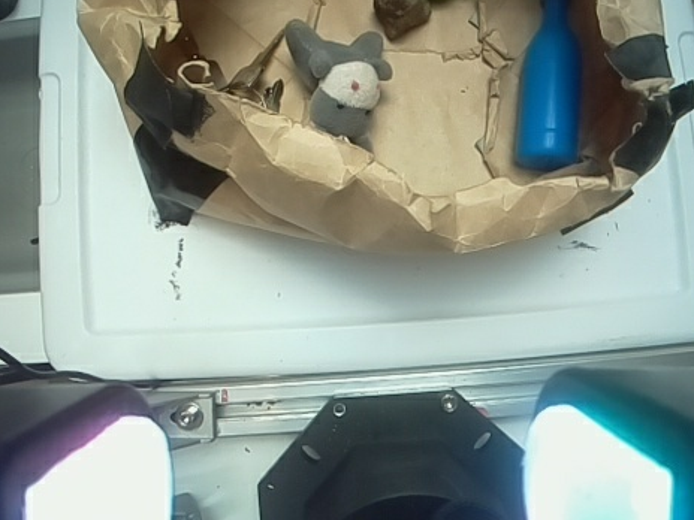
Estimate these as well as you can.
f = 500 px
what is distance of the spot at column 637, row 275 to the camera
29.0 cm
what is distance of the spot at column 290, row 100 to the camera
28.8 cm
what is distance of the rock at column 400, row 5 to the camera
27.2 cm
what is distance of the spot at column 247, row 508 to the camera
28.3 cm
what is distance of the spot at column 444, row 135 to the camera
29.4 cm
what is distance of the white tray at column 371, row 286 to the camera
28.9 cm
